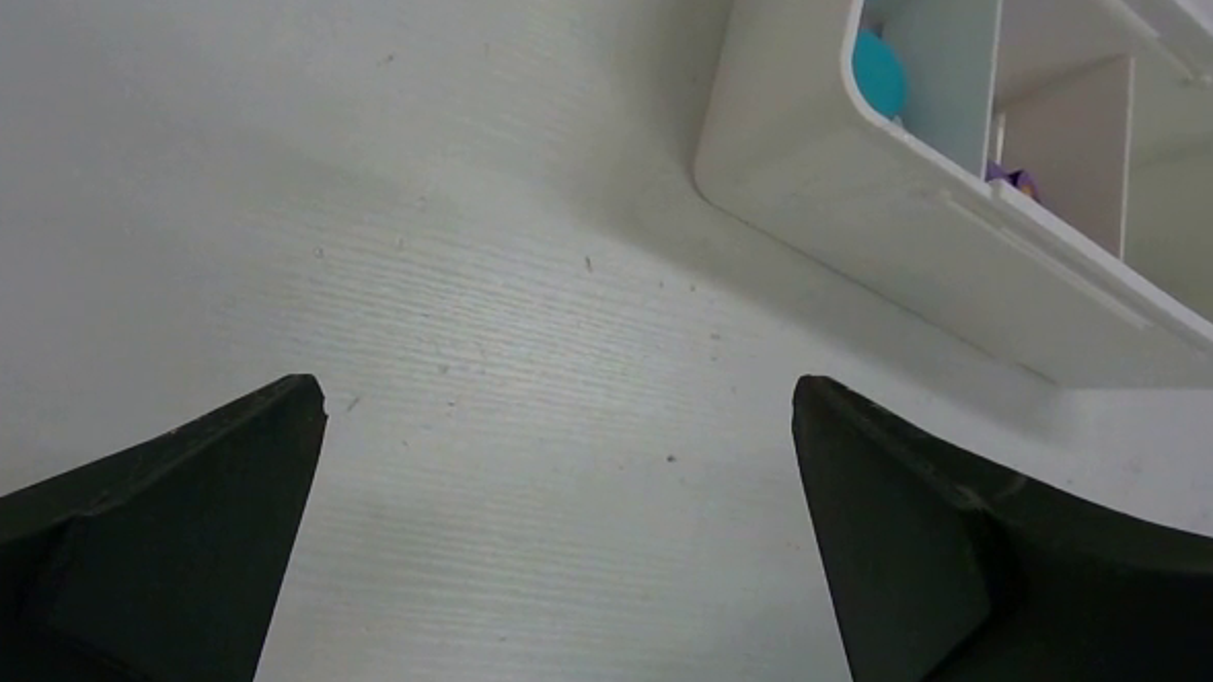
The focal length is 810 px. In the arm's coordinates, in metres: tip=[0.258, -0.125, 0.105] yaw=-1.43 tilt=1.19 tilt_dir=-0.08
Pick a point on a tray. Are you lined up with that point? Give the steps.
Tray: pixel (821, 150)
Going straight down, the gripper lands at: (414, 433)
Error right in the image ≈ 0.102 m
Error up in the image ≈ 0.084 m
Image right, in the arm's axes = (cos(yaw), sin(yaw)) = (cos(-1.43), sin(-1.43)) = (0.140, -0.990)
Image up, in the arm's axes = (-sin(yaw), cos(yaw)) = (0.990, 0.140)
Move = error right · image right + error up · image up = 0.102 · (0.140, -0.990) + 0.084 · (0.990, 0.140) = (0.097, -0.089) m
Goal = tip + move = (0.258, -0.125) + (0.097, -0.089) = (0.355, -0.214) m
Length of the move = √(0.097² + (-0.089)²) = 0.132 m
Lined up (within 0.02 m)? 0.132 ≥ 0.02, so no
